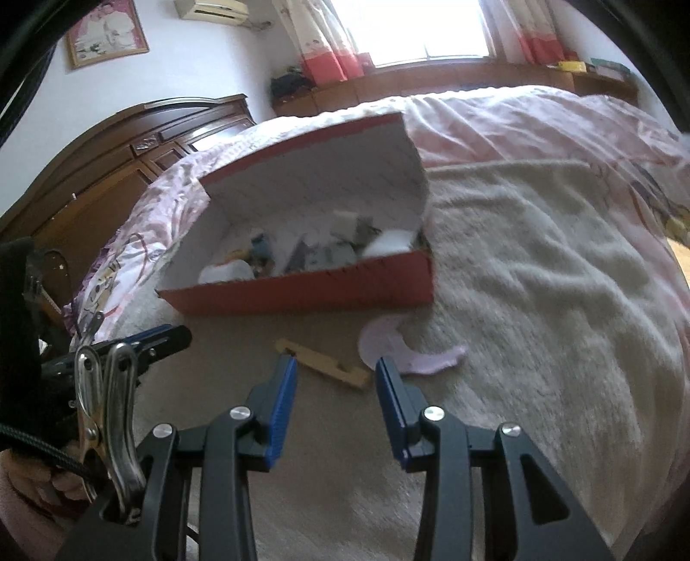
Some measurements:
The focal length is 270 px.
Please report the distance between the lens and the spot at pixel x=365, y=198. [mm] Roughly is fine. Just the number.
280
distance camera the spot at pixel x=216, y=406
[mm] Roughly is fine. Just the number.
188
Which is at less depth: the spot at pixel x=441, y=501 or the spot at pixel x=294, y=433?
spot at pixel x=441, y=501
how far away is the spot at pixel x=505, y=313 from the camera in this shot
[mm] Roughly is fine. Just the number.
151
how far between the spot at pixel x=294, y=433 and the spot at pixel x=505, y=313
[mm] Roughly is fine. Just the number.
161
